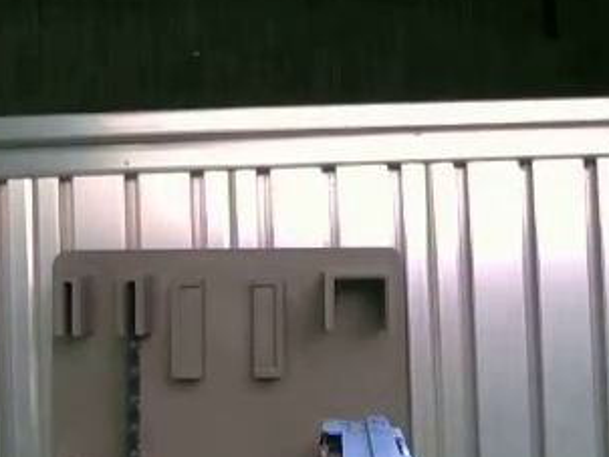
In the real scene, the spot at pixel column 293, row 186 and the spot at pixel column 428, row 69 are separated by 34 inches, point to point.
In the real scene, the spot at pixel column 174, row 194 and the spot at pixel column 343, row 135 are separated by 4 inches, point to point.
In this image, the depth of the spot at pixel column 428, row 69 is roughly 51 inches.
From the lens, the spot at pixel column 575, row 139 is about 19 inches away.
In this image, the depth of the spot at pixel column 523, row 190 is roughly 19 inches.
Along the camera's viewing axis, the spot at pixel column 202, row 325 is 18 inches out.
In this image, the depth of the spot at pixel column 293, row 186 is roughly 19 inches.
